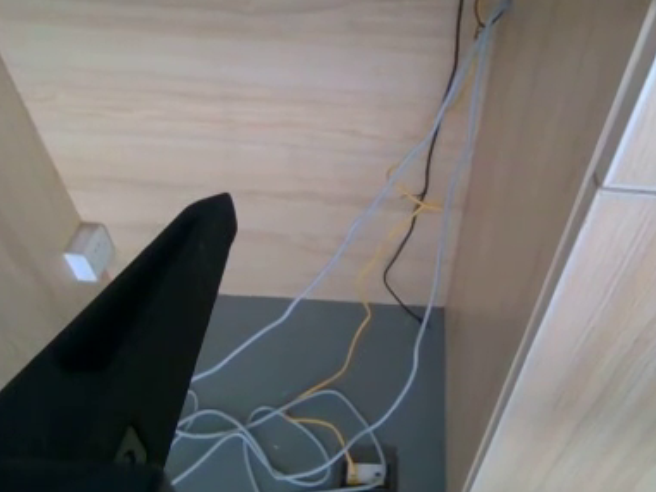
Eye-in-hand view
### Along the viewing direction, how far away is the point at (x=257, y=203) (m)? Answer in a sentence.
The photo places the point at (x=257, y=203) at a depth of 1.162 metres.

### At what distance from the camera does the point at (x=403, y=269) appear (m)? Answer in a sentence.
Measured from the camera, the point at (x=403, y=269) is 1.231 metres away.

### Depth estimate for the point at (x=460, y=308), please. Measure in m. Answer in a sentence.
The point at (x=460, y=308) sits 1.008 metres from the camera.

